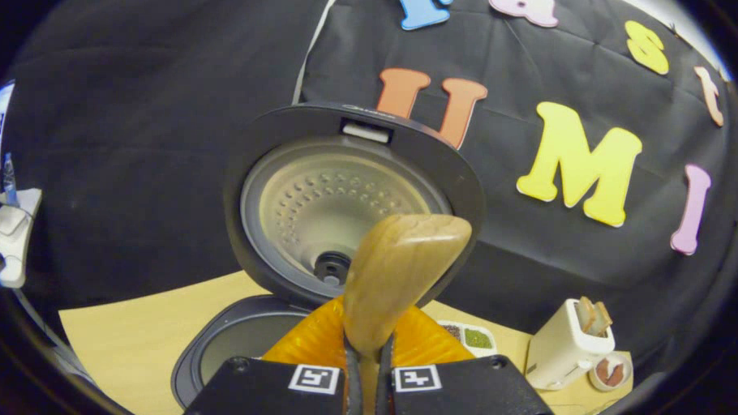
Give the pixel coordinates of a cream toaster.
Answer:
[571,347]

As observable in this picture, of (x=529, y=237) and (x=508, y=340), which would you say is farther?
(x=529, y=237)

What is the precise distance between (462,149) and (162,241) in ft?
3.235

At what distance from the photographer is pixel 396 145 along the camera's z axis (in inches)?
5.63

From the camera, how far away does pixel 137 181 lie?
54.6 centimetres

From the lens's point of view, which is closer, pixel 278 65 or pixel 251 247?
pixel 251 247

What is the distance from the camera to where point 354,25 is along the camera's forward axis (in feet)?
2.299

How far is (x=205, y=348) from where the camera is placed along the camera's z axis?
178mm

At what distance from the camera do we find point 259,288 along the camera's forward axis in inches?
19.77

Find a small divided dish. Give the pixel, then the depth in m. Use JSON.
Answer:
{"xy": [469, 335], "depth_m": 0.493}

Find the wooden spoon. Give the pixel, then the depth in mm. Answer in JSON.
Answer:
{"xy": [399, 277], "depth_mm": 80}

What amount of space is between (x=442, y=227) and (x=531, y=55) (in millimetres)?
802

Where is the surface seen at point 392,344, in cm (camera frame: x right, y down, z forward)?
(0.9, 6.1, 9.0)

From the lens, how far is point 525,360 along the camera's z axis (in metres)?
0.416

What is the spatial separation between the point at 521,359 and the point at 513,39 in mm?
958

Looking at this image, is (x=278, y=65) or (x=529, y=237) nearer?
(x=529, y=237)

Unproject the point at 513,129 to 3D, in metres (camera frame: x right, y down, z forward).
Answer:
(0.387, -0.229, 0.592)

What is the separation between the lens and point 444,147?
0.138 meters

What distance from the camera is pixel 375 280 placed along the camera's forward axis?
0.081 m

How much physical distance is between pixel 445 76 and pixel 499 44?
8.55 inches
